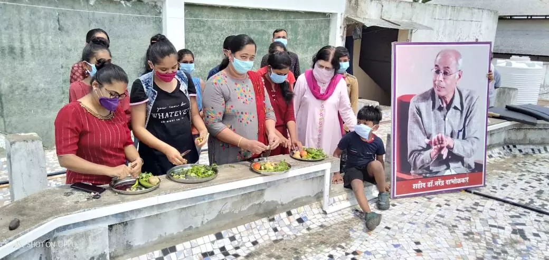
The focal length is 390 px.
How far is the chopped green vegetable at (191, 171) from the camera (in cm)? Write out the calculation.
Edges: (172, 172), (216, 172)
Actual size ≈ 30.8 cm
Size in the image = 216 - 172 = 44 px
Distance = focal length * actual size / size in the image = 390 * 30.8 / 44 = 273.0 cm
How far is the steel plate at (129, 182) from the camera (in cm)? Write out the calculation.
Edges: (110, 186), (159, 185)
Actual size ≈ 31.0 cm
Size in the image = sqrt((159 - 110)^2 + (186 - 185)^2) = 49 px
Distance = focal length * actual size / size in the image = 390 * 31.0 / 49 = 246.7 cm
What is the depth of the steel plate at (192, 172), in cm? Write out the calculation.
Edges: (166, 174), (218, 172)
Actual size ≈ 34.4 cm
Size in the image = sqrt((218 - 166)^2 + (174 - 172)^2) = 52 px
Distance = focal length * actual size / size in the image = 390 * 34.4 / 52 = 258.0 cm
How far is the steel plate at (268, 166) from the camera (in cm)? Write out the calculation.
Edges: (250, 167), (291, 167)
Actual size ≈ 29.6 cm
Size in the image = 291 - 250 = 41 px
Distance = focal length * actual size / size in the image = 390 * 29.6 / 41 = 281.6 cm
